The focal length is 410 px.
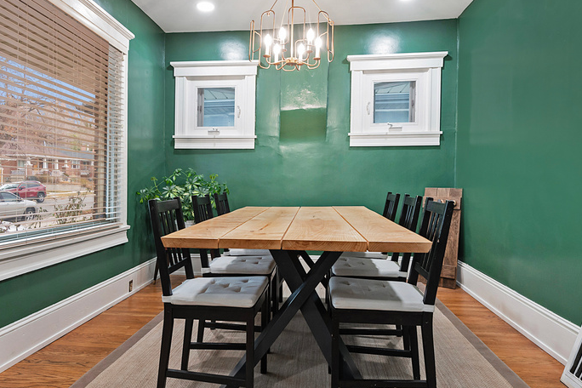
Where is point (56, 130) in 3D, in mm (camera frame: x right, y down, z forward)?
(-1520, -411, 2531)

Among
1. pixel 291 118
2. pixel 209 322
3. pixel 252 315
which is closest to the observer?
pixel 252 315

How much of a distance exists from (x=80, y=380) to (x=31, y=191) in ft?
3.61

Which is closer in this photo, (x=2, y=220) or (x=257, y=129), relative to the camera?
(x=2, y=220)

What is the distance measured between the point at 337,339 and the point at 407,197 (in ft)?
3.92

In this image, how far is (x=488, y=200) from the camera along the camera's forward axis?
3488 millimetres

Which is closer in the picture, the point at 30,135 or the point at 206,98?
the point at 30,135

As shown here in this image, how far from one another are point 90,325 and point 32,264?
2.27ft

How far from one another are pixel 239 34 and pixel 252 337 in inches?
140

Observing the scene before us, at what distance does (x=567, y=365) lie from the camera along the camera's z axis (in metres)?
2.19

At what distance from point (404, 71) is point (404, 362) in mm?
2960

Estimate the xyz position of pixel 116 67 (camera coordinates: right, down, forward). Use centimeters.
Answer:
(-148, -107, 333)

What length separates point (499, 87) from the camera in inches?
129

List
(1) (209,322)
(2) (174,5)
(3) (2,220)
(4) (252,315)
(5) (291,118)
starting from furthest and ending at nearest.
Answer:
(5) (291,118) > (2) (174,5) > (1) (209,322) > (3) (2,220) > (4) (252,315)

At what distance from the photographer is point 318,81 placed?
14.1 feet

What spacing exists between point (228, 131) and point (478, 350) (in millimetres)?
3005

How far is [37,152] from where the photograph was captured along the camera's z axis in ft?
7.71

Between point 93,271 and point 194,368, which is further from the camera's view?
point 93,271

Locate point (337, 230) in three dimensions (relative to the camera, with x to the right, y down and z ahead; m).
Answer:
(0.21, 0.16, 1.93)

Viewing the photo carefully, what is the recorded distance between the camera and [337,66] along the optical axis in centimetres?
429

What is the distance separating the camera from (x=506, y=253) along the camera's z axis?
10.4ft

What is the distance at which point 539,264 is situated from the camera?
2.71 metres

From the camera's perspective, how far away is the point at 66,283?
264 cm
